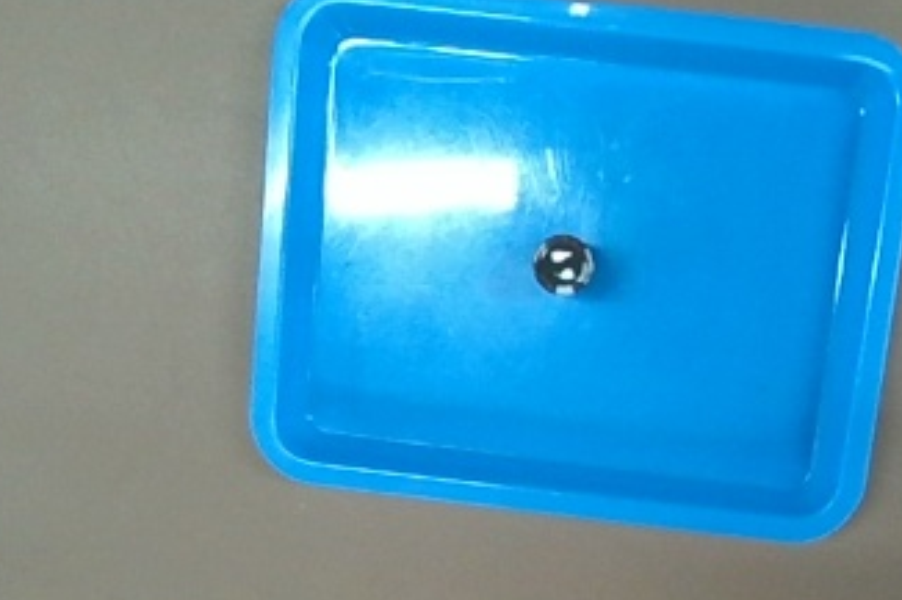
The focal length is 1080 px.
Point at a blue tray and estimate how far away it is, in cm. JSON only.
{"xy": [729, 158], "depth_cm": 57.3}
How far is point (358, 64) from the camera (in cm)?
57.1
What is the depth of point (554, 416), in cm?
60.0
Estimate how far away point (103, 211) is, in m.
0.590
